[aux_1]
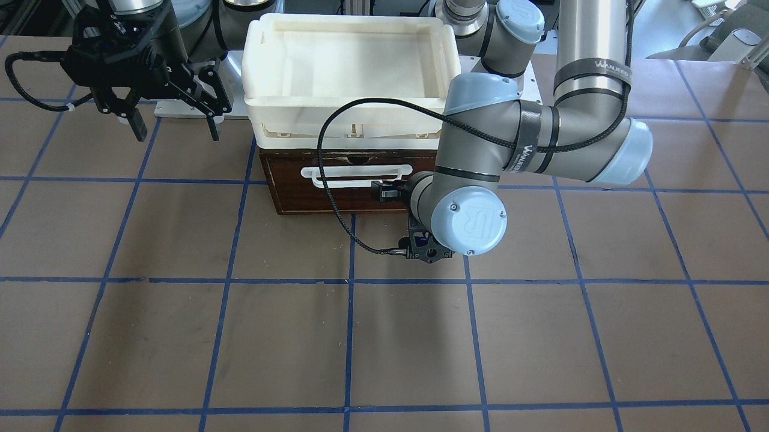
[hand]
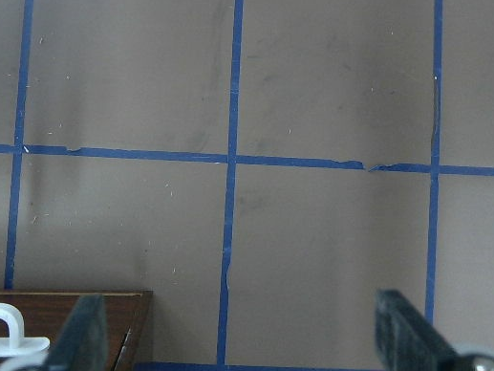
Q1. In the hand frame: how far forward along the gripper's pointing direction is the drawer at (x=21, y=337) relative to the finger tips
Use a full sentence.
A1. Moving straight along its axis, the tool tip reaches the level of the drawer at (x=21, y=337) after 18.6 cm.

